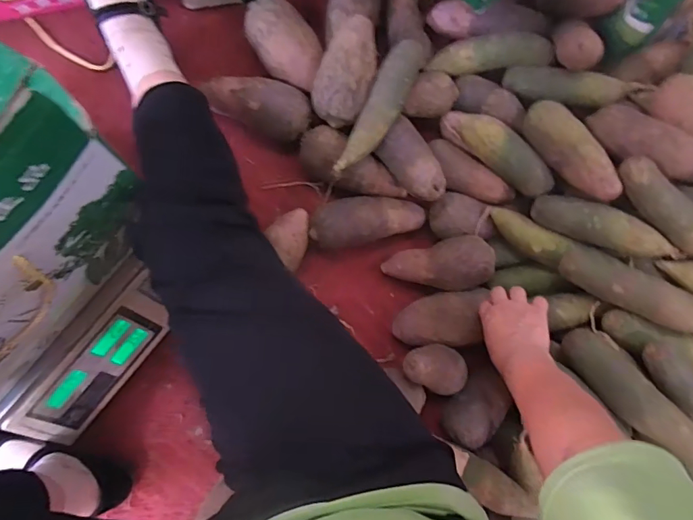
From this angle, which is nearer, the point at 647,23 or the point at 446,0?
the point at 647,23

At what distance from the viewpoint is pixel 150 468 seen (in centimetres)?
67.6

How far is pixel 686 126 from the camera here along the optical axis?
63.7cm

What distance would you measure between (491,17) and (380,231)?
423mm

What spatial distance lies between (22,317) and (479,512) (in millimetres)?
466

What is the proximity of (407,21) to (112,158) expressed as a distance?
55.3 cm

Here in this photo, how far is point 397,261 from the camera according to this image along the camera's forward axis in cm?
71.5

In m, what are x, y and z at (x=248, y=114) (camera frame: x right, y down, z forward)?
(-0.146, -0.217, 0.676)

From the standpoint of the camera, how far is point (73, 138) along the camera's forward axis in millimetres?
328

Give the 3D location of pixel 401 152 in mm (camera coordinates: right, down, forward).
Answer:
(81, -158, 669)

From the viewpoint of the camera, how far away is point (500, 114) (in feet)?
2.298

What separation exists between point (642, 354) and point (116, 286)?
71.2cm

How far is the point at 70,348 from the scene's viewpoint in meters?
0.587

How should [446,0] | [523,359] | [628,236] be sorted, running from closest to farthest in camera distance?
[523,359] < [628,236] < [446,0]

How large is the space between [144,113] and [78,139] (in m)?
0.254

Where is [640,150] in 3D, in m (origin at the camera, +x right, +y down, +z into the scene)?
(0.400, -0.149, 0.618)

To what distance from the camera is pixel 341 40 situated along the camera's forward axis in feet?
2.139

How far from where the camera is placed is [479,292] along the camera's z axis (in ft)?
2.334

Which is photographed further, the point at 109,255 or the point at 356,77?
the point at 356,77

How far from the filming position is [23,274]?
374mm

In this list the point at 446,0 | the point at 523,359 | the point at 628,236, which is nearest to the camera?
the point at 523,359

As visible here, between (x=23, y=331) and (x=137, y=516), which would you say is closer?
(x=23, y=331)

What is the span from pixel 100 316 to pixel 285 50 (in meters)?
0.455
